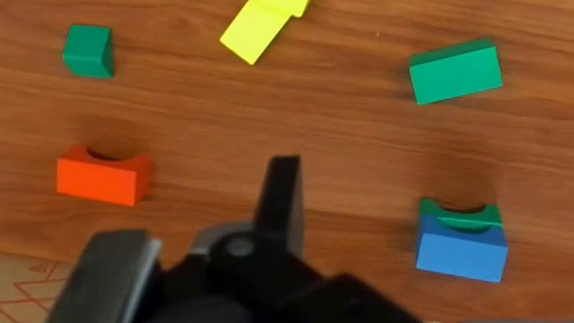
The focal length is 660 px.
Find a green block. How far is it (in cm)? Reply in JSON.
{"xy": [453, 70], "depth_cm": 43.6}
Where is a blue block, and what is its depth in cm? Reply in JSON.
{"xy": [461, 254], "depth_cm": 46.5}
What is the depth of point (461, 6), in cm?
45.8
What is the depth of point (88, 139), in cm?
51.5
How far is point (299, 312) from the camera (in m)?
0.092
